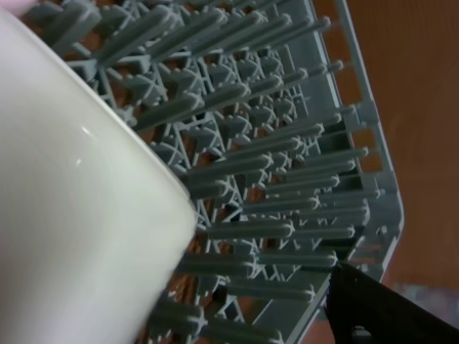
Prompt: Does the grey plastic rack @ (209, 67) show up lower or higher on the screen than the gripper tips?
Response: higher

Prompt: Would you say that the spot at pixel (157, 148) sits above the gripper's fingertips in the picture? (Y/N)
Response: Y

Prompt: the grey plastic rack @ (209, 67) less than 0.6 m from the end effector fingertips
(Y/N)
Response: Y

